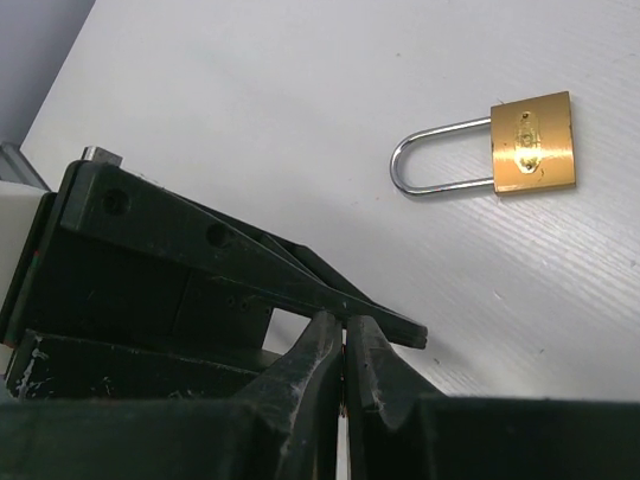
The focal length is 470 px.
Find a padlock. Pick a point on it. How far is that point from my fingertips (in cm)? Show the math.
Where the fingertips would meet: pixel (344, 322), depth ≈ 14.9 cm
Padlock: pixel (530, 130), depth ≈ 27.1 cm
Ahead = object depth - fingertip depth = 27.1 - 14.9 = 12.2 cm
Right of the fingertips ≈ 10.6 cm
Down from the fingertips ≈ -9.7 cm
Distance = √(ahead² + right² + down²) = √(12.2² + 10.6² + (-9.7)²) = 18.8 cm
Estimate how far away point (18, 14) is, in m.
0.53
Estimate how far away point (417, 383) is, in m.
0.09
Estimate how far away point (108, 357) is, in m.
0.14
